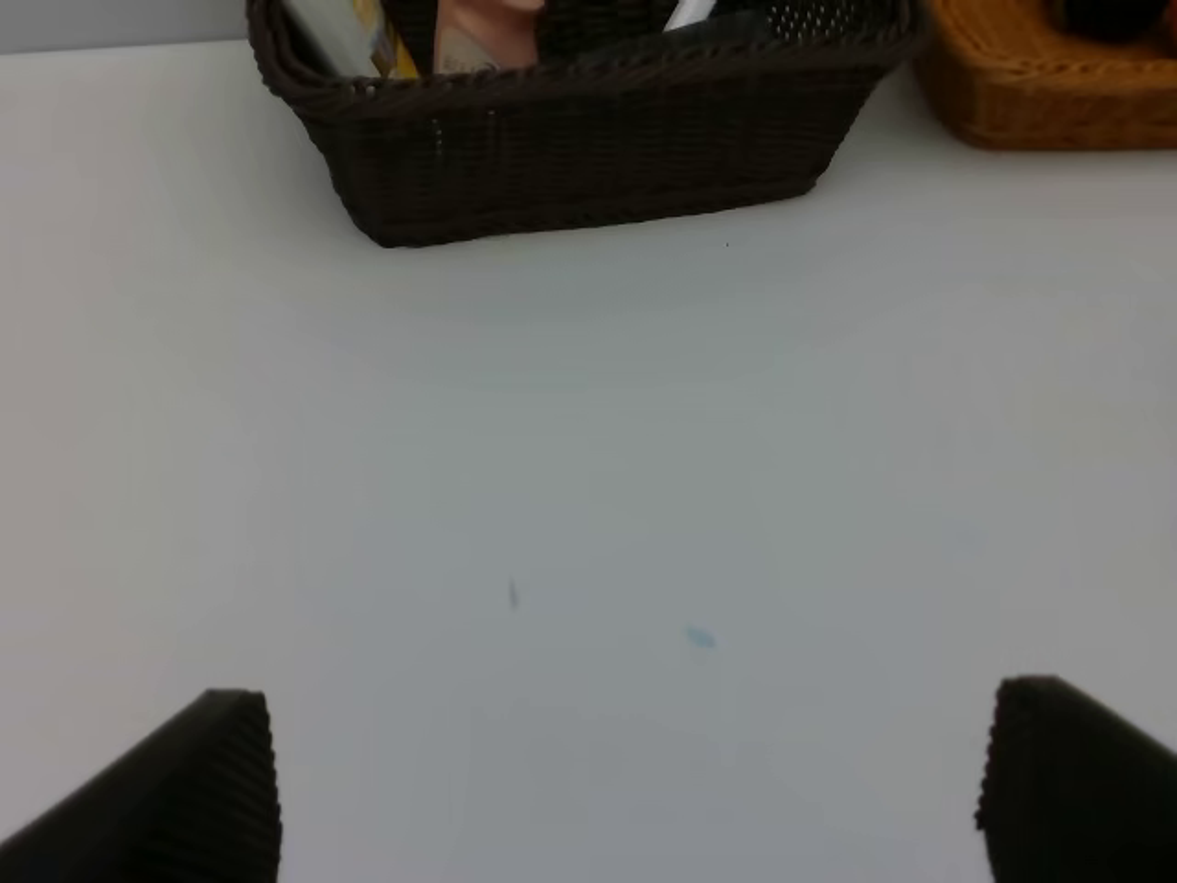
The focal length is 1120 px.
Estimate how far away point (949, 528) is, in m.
0.361
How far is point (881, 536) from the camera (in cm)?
35.7
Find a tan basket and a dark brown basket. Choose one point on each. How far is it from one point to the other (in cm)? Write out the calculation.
Tan basket: at (1016, 83), depth ≈ 43.9 cm
Dark brown basket: at (554, 146), depth ≈ 39.2 cm
Difference in the image plane ≈ 18.2 cm
Depth difference = 43.9 − 39.2 = 4.7 cm
Straight-line distance = √(difference in the image plane² + depth difference²) = √(18.2² + 4.7²) = 18.8 cm
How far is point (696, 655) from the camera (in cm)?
32.5
